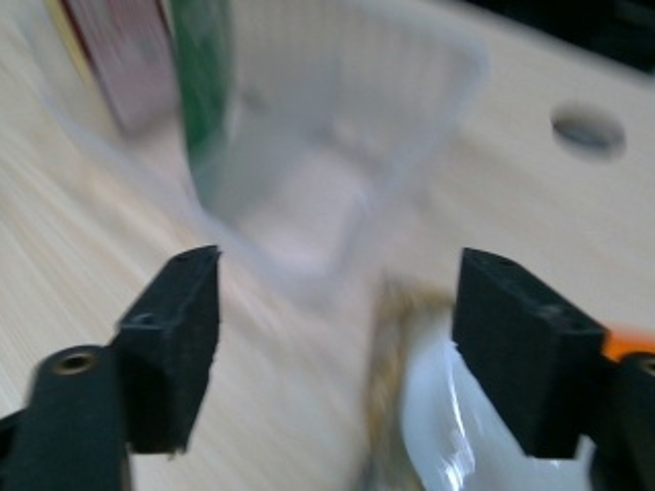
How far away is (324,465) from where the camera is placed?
0.648 feet

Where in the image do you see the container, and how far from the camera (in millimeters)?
(353, 154), 311 millimeters

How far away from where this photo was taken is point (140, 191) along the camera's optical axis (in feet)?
0.931

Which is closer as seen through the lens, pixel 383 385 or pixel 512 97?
pixel 383 385

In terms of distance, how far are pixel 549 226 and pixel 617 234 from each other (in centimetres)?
3.8

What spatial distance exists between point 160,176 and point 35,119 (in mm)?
127

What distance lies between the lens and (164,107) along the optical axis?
31.0cm

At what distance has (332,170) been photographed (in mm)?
301

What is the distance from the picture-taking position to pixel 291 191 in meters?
0.289

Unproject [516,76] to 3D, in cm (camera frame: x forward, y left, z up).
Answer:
(36.8, -15.1, 13.6)

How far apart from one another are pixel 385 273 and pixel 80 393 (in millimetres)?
210

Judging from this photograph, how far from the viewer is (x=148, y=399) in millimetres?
69

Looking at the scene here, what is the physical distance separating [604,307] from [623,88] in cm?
20.7

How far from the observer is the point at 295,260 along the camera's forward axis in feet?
0.851

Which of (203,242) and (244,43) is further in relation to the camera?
(244,43)

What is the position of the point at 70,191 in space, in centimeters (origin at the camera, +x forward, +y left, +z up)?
(28.6, 17.3, 3.6)

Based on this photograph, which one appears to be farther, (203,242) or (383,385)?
(203,242)

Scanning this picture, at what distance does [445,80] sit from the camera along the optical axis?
0.799ft

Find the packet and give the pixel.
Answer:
(432, 408)
